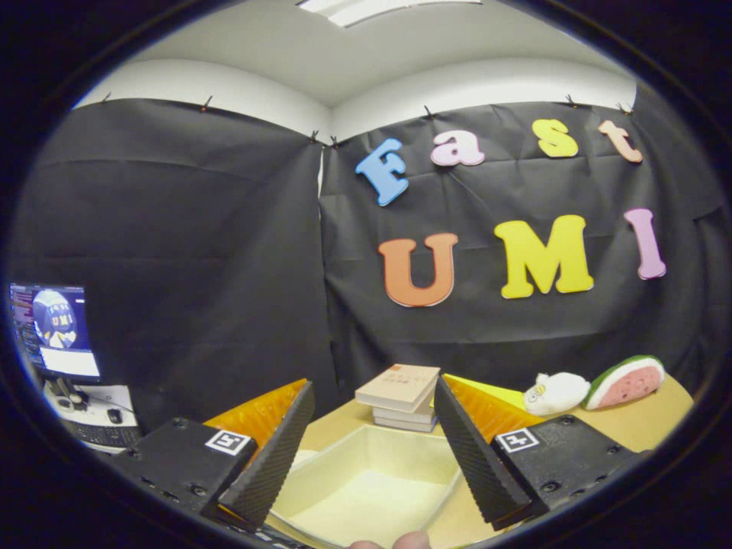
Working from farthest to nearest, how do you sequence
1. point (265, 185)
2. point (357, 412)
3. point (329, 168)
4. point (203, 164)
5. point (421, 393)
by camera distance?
point (329, 168) → point (265, 185) → point (203, 164) → point (357, 412) → point (421, 393)

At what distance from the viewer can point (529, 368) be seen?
0.685m

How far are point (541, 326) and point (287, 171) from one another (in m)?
1.367

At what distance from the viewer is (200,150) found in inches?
28.30

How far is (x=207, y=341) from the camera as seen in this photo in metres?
0.703

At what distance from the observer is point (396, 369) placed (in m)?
0.703

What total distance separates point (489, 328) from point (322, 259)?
819 millimetres

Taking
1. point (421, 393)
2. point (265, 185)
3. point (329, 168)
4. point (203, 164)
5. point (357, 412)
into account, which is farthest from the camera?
point (329, 168)

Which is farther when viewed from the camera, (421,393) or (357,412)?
(357,412)

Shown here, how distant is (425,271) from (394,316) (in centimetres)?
24.9

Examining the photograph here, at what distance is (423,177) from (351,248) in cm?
50.1

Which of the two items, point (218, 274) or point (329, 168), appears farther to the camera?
point (329, 168)

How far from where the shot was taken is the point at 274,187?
1.029 meters

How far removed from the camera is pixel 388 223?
107.9cm

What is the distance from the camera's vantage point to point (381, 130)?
1.154 meters

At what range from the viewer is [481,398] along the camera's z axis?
104 millimetres

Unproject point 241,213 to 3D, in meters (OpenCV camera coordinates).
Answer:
(-0.515, -0.288, 0.893)

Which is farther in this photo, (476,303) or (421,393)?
(476,303)

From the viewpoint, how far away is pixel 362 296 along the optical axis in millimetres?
1072

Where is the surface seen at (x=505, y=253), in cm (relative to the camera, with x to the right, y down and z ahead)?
(51.2, -9.2, 80.2)

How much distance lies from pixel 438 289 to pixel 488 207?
42.1 cm

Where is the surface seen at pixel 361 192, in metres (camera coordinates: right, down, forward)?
(-0.024, -0.474, 1.178)

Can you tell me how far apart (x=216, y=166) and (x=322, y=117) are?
1.648 metres
